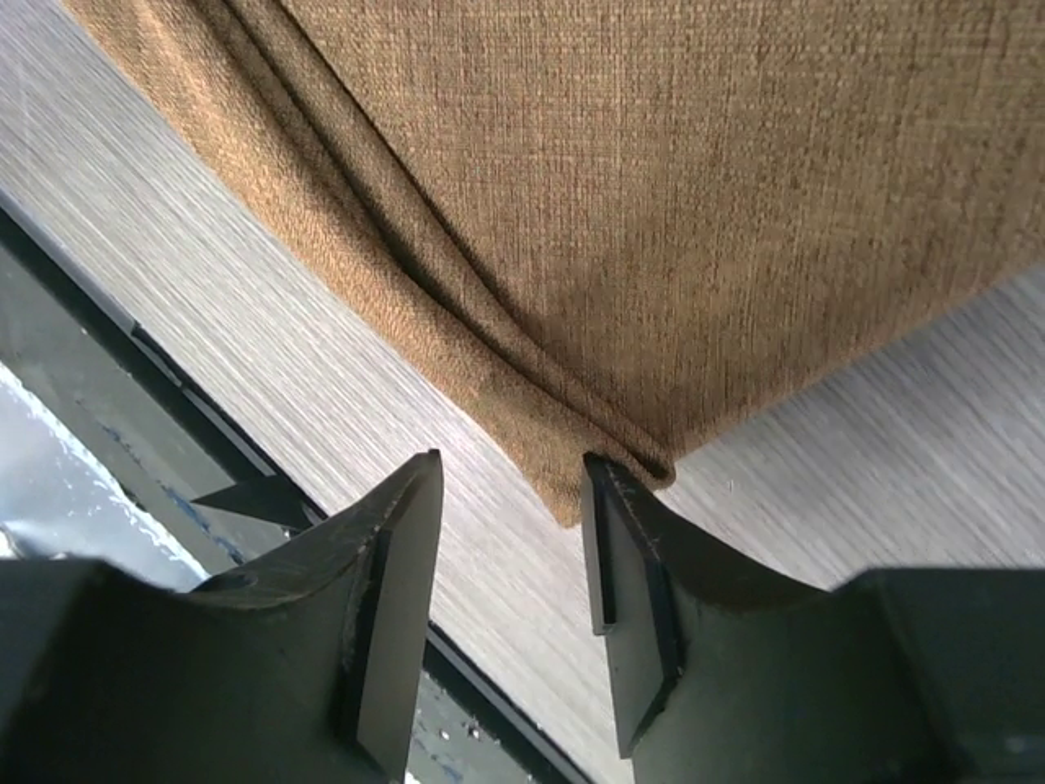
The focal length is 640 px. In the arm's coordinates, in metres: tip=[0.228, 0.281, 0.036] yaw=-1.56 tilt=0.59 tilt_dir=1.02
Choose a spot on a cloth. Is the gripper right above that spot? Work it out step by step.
Cloth: at (622, 219)
Where the gripper would land: (523, 456)
Offset right in the image ≈ 0.017 m
Offset up in the image ≈ 0.059 m
Image right, in the arm's axes = (cos(yaw), sin(yaw)) = (cos(-1.56), sin(-1.56)) = (0.011, -1.000)
Image up, in the arm's axes = (-sin(yaw), cos(yaw)) = (1.000, 0.011)
Move = offset right × image right + offset up × image up = 0.017 × (0.011, -1.000) + 0.059 × (1.000, 0.011) = (0.059, -0.016) m
Target = tip + move = (0.228, 0.281) + (0.059, -0.016) = (0.287, 0.265) m
Distance to move = √(0.059² + (-0.016)²) = 0.061 m
Lined up (within 0.02 m)? 0.061 ≥ 0.02, so no
